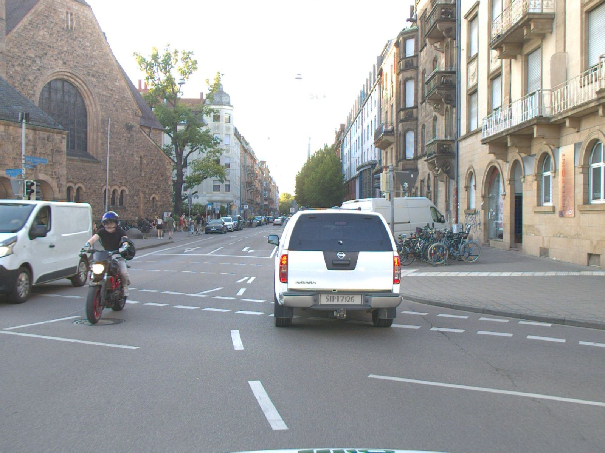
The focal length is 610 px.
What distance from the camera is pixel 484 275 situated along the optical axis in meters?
16.5

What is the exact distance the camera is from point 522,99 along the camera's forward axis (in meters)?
21.0

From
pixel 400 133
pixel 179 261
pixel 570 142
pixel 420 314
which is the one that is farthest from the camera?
pixel 400 133

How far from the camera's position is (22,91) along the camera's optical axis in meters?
45.5

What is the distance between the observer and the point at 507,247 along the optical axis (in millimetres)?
25068

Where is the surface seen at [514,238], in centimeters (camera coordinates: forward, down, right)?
(2503, 48, 874)

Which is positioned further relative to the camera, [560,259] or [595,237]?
[560,259]

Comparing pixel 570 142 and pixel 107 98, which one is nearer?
pixel 570 142

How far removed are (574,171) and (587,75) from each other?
3.06 meters

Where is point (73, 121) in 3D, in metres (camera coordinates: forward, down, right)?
(51.02, -8.30, -19.03)

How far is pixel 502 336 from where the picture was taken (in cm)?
856

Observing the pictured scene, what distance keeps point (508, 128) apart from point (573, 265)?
6.84m

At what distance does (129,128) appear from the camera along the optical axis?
56.3 m

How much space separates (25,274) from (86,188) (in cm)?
4193

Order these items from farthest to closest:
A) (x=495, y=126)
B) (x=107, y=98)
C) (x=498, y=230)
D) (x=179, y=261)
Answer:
(x=107, y=98), (x=498, y=230), (x=495, y=126), (x=179, y=261)

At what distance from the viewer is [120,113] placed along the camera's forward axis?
5525cm

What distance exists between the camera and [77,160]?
50462 millimetres

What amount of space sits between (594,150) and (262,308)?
12572mm

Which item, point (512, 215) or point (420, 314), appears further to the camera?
point (512, 215)

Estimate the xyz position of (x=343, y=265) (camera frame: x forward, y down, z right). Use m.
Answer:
(8.31, 0.51, 0.57)

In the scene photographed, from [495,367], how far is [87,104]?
51081 millimetres

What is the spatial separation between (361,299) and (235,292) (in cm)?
602

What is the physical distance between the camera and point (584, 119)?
18.5 meters
